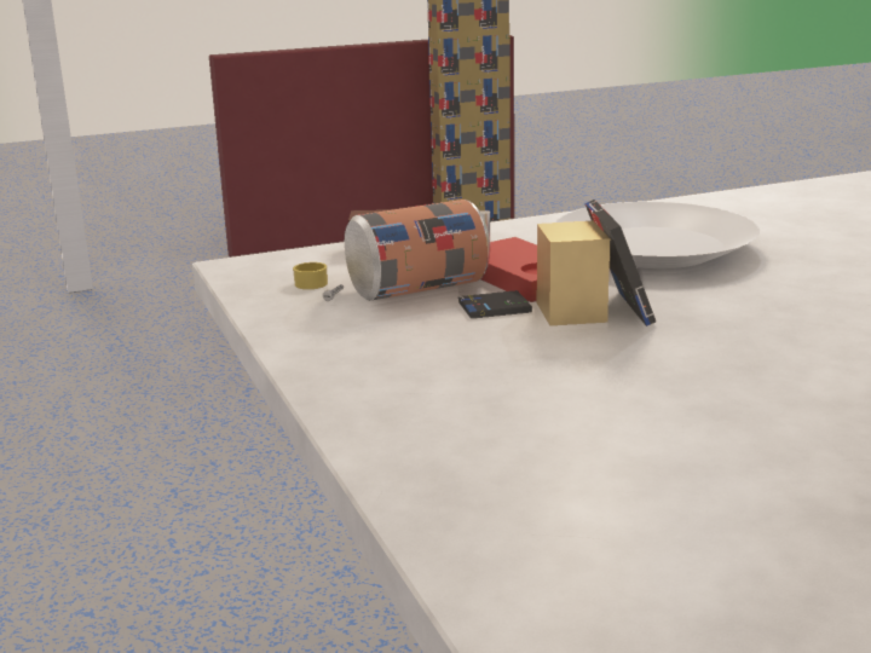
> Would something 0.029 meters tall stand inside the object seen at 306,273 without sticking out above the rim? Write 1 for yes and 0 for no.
0
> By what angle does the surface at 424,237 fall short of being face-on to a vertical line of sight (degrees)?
About 58 degrees
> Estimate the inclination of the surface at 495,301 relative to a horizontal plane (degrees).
About 0 degrees
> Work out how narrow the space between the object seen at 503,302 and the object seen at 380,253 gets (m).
About 0.022 meters
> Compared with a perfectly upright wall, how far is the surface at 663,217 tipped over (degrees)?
About 59 degrees
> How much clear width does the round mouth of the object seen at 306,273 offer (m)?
About 0.027 meters
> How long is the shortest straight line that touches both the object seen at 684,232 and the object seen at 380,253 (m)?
About 0.094 meters
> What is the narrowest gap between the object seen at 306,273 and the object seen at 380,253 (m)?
About 0.025 meters
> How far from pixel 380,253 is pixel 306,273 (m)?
About 0.098 meters
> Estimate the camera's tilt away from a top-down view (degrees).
About 69 degrees
